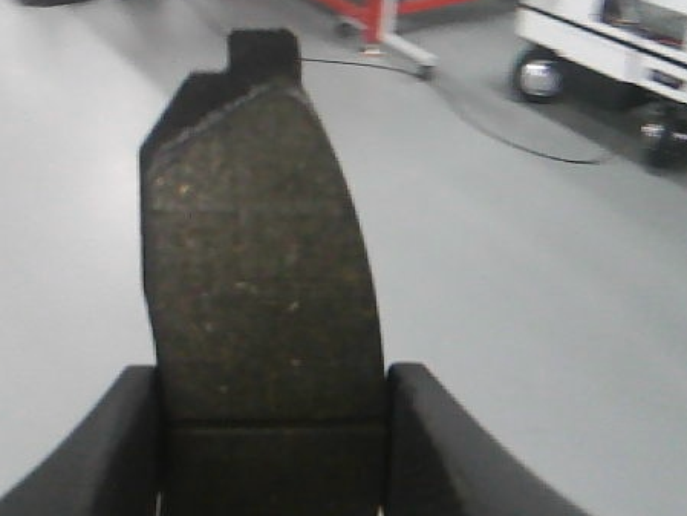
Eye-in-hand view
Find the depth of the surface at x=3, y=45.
I'd say 9.1 ft.
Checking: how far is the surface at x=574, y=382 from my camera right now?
That's 5.1 ft.
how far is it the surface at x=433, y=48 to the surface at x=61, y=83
Close to 4.6 ft.
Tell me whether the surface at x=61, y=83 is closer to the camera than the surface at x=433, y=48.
yep
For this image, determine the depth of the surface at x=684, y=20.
Roughly 6.8 ft.
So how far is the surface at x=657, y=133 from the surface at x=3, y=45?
It's about 7.5 ft.
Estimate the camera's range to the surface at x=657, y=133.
It's roughly 7.4 ft from the lens.
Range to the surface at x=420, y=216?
6.6 ft from the camera.
